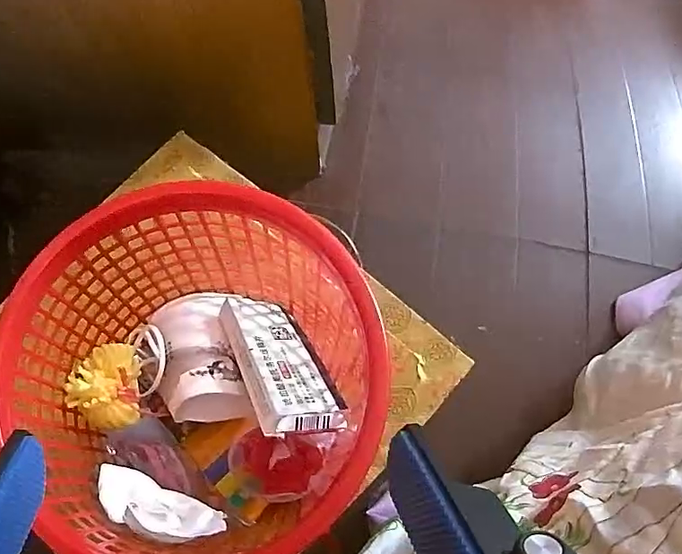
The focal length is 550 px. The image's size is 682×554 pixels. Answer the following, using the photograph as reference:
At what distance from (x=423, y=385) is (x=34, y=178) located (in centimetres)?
61.9

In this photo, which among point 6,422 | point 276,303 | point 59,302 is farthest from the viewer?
point 276,303

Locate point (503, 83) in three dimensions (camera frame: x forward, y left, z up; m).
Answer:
(0.756, -0.249, 0.279)

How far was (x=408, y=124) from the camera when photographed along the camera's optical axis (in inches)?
28.82

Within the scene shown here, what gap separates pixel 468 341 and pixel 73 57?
0.546 m

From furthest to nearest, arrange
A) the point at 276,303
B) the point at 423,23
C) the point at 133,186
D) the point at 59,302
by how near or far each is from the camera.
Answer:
the point at 423,23
the point at 133,186
the point at 276,303
the point at 59,302

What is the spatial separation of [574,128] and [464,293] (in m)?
0.312

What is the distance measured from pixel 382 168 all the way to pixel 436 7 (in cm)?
34.0

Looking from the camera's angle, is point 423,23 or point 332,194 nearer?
point 332,194

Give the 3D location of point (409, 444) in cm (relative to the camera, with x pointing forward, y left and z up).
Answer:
(10.8, -1.5, -3.3)

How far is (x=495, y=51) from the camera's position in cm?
78.1

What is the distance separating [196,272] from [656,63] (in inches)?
33.41

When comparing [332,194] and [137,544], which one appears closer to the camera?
[137,544]

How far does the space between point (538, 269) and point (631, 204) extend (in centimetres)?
18.4

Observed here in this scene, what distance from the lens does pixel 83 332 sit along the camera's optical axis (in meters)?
0.325

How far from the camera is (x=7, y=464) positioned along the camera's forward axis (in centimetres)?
8.2

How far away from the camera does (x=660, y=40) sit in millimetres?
797

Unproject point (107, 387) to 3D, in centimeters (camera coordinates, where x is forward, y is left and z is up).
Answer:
(30.6, 13.9, -6.7)

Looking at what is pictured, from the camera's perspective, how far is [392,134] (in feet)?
2.386

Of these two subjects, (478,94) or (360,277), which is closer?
(360,277)

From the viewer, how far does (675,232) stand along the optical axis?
2.159 ft

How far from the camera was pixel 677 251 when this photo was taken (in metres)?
0.647

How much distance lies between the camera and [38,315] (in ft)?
0.940
